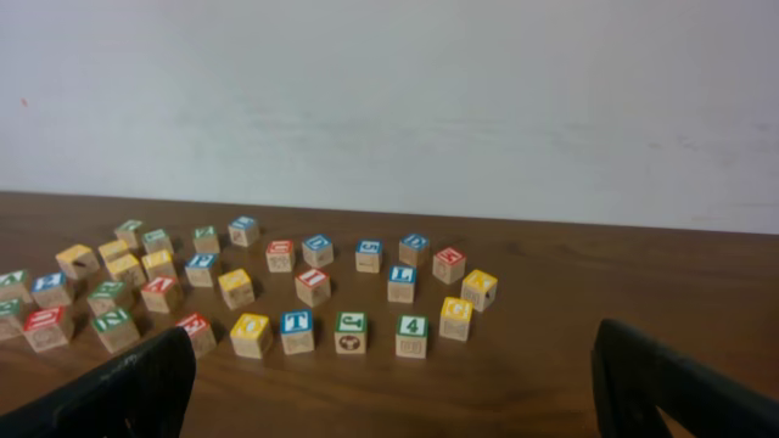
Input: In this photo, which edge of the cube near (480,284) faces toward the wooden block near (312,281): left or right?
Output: left
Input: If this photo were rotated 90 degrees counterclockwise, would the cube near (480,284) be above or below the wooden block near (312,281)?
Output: above
